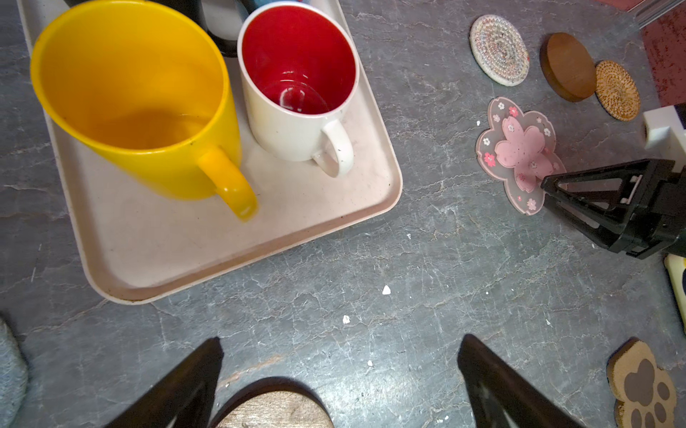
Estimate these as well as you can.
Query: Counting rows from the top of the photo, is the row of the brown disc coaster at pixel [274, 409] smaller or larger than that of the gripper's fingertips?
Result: The row number is larger for the brown disc coaster at pixel [274, 409].
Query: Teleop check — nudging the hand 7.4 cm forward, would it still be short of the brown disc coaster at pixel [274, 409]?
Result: No
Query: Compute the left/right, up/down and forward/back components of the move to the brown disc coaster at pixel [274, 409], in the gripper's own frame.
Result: It's 51 mm left, 128 mm down and 44 mm forward in the gripper's frame.
